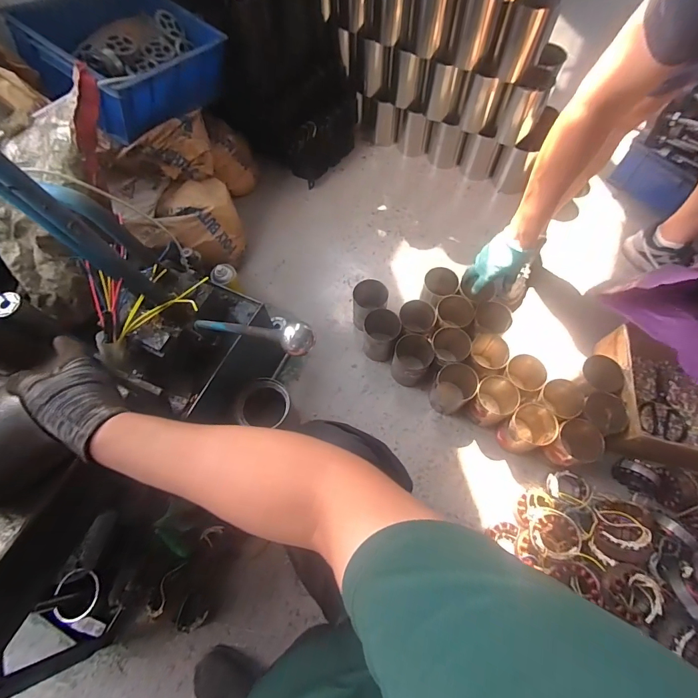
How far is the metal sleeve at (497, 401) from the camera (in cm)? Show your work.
Edge pixels: (509, 379), (477, 424)
True span ~ 13.3 cm
Span in pixels = sqrt((509 - 477)**2 + (424 - 379)**2) = 55 px
Focal length ~ 370 px
Depth = focal length * true span / span in pixels = 370 * 13.3 / 55 = 89.5 cm
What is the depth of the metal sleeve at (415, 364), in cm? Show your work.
Edge pixels: (412, 334), (412, 387)
True span ~ 13.5 cm
Span in pixels = 387 - 334 = 53 px
Depth = focal length * true span / span in pixels = 370 * 13.5 / 53 = 94.2 cm
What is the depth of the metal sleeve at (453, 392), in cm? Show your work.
Edge pixels: (453, 363), (453, 414)
True span ~ 12.7 cm
Span in pixels = 414 - 363 = 51 px
Depth = focal length * true span / span in pixels = 370 * 12.7 / 51 = 92.1 cm
